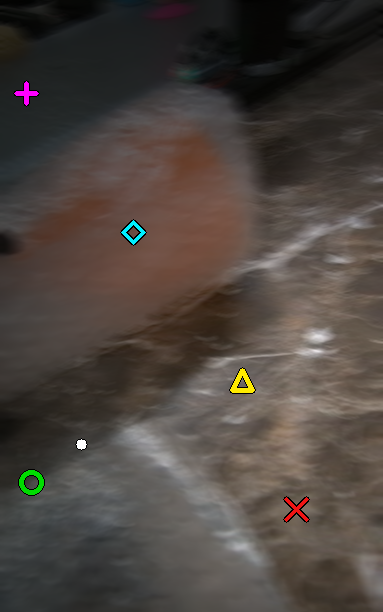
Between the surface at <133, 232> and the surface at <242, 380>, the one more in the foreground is the surface at <133, 232>.
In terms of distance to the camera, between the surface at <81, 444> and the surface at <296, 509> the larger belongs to the surface at <81, 444>.
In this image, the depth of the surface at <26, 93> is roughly 43.8 cm.
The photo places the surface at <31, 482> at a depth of 13.4 cm.
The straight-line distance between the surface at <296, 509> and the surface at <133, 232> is 14.0 cm.
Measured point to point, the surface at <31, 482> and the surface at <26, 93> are 51.7 cm apart.
